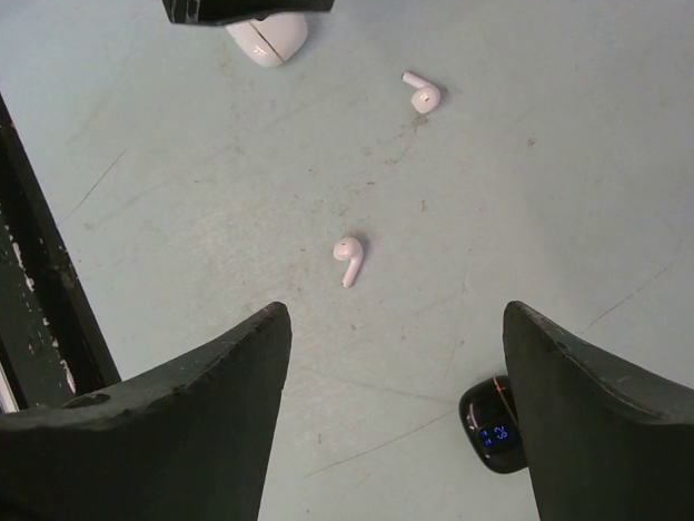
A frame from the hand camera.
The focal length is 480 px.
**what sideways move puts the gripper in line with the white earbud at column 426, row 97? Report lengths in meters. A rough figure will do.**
0.02m right.

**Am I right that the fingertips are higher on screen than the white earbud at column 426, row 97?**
No.

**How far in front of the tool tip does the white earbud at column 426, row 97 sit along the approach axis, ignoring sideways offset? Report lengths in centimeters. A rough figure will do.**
18cm.

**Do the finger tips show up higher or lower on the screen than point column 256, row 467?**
Higher.

